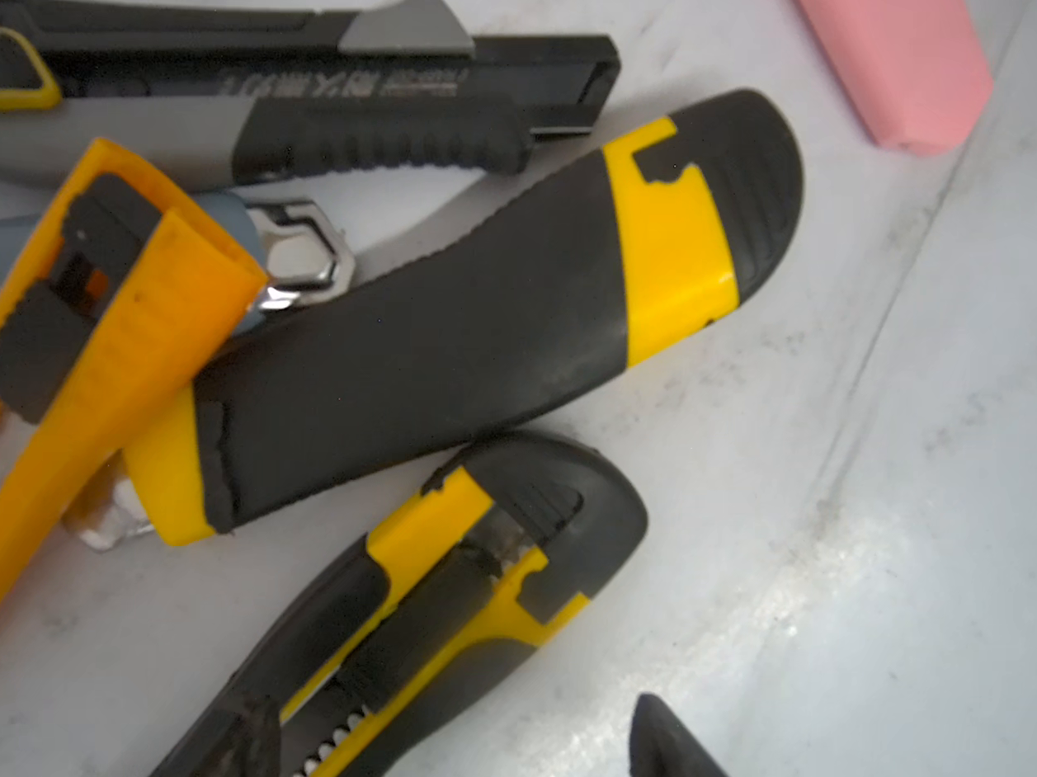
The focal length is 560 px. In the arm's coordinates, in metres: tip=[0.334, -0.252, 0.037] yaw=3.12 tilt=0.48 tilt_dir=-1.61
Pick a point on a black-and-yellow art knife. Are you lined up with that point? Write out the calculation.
Black-and-yellow art knife: at (445, 609)
Going straight down, the gripper lands at: (457, 691)
Error right in the picture ~ -0.002 m
Error up in the picture ~ 0.016 m
Picture right, in the arm's axes = (cos(yaw), sin(yaw)) = (cos(3.12), sin(3.12)) = (-1.000, 0.022)
Picture up, in the arm's axes = (-sin(yaw), cos(yaw)) = (-0.022, -1.000)
Move = error right * picture right + error up * picture up = -0.002 * (-1.000, 0.022) + 0.016 * (-0.022, -1.000) = (0.002, -0.016) m
New position = tip + move = (0.334, -0.252) + (0.002, -0.016) = (0.336, -0.268) m
Length of the move = sqrt(0.002**2 + (-0.016)**2) = 0.016 m
Lined up (within 0.02 m)? 0.016 < 0.02, so yes
